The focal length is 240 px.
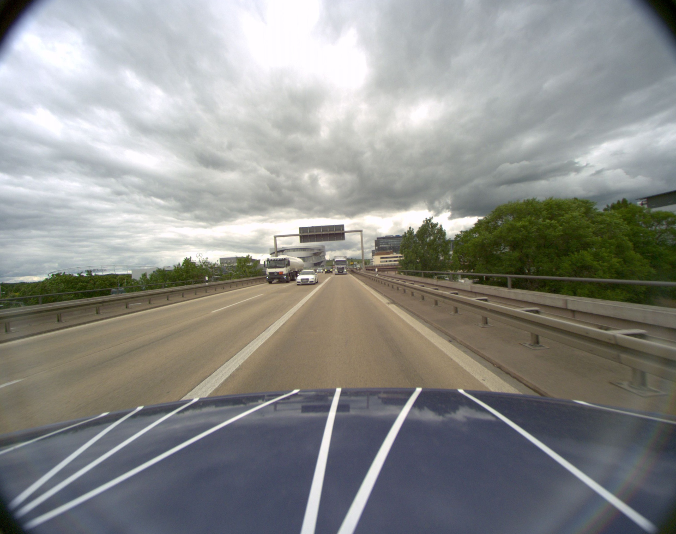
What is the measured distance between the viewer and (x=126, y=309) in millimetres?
11184

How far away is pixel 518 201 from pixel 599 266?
15.1m

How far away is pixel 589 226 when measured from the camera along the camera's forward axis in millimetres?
36122

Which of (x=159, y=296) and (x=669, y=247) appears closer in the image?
(x=159, y=296)

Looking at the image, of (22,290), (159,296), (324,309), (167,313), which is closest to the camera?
(324,309)

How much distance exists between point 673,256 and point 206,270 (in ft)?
236

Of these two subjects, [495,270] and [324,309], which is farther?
[495,270]

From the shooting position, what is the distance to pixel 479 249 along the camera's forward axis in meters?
42.8

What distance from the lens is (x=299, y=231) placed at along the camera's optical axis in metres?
42.2

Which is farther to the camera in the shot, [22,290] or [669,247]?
[669,247]

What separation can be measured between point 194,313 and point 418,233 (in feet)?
112

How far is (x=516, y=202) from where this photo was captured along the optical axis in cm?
4149

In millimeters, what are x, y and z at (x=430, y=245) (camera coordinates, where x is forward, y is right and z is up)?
(37739, 14553, 3881)

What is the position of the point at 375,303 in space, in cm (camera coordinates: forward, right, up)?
(1014, 156, -146)

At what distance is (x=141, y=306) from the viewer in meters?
12.6

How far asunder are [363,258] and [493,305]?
3508cm

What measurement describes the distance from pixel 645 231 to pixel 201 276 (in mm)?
71154

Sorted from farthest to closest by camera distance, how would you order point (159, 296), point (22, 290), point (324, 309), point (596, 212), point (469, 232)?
1. point (469, 232)
2. point (596, 212)
3. point (22, 290)
4. point (159, 296)
5. point (324, 309)

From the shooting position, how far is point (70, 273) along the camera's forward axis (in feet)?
126

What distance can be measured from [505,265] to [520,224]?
21.8 feet

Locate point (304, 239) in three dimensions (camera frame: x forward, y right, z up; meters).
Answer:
(42.16, -6.20, 5.31)

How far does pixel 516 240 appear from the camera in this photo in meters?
39.4

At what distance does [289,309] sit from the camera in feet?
32.5
